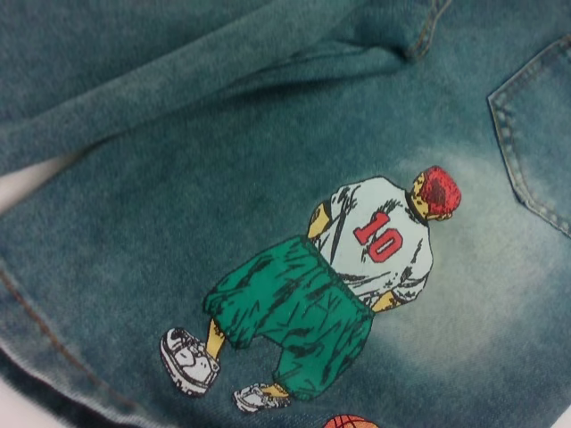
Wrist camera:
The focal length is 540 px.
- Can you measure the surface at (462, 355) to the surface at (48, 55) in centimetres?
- 22.6 cm
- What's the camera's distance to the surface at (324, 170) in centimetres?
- 26.2 cm
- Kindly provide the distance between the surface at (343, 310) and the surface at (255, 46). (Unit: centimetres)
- 12.2 cm
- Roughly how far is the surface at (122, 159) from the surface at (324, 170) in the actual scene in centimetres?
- 9.4 cm
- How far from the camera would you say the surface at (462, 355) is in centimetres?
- 26.0 cm
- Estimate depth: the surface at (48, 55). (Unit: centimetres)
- 22.1 cm
